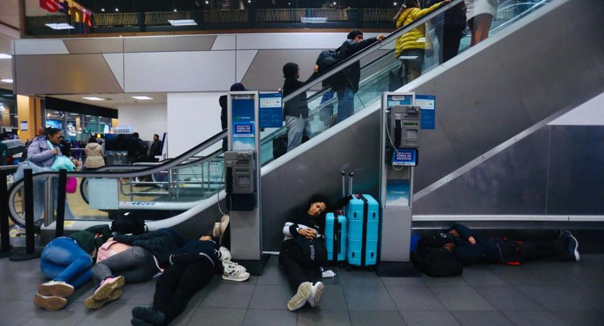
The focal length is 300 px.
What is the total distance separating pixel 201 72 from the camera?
944cm

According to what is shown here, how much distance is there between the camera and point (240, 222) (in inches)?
138

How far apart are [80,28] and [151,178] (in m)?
8.55

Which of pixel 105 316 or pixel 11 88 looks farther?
pixel 11 88

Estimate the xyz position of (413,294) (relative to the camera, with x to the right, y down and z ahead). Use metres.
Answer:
(1.09, 1.28, 2.94)

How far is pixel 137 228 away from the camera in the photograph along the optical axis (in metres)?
3.64

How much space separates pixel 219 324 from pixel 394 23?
10.8m

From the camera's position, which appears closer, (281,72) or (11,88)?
(281,72)

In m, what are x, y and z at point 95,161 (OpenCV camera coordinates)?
(-5.35, -0.04, 7.81)

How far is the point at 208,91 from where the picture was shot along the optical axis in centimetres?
949

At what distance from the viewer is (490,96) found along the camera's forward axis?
4016 mm

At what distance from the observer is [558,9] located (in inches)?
161

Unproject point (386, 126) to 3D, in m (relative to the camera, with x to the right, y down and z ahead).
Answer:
(0.96, -0.41, 3.41)

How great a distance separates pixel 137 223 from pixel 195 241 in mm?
845

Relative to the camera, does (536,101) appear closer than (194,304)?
No

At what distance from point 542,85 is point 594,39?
0.95 m

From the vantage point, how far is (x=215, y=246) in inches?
133

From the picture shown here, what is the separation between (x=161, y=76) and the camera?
952cm

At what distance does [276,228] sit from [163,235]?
134 cm

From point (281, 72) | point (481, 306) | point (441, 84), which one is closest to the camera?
point (481, 306)

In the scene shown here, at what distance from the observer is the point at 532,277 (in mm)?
3314

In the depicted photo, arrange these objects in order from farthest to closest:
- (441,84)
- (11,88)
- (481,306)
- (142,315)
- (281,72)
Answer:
(11,88) > (281,72) > (441,84) > (481,306) > (142,315)

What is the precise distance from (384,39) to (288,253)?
3.09m
